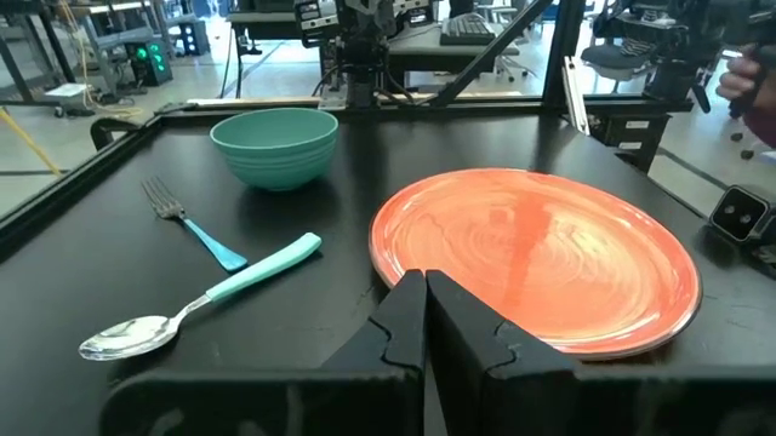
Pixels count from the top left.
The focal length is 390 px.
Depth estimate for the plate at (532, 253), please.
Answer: 35.3 cm
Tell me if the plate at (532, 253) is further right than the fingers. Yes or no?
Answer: yes
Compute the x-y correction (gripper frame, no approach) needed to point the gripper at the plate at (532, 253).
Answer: right: 11.7 cm; down: 9.3 cm
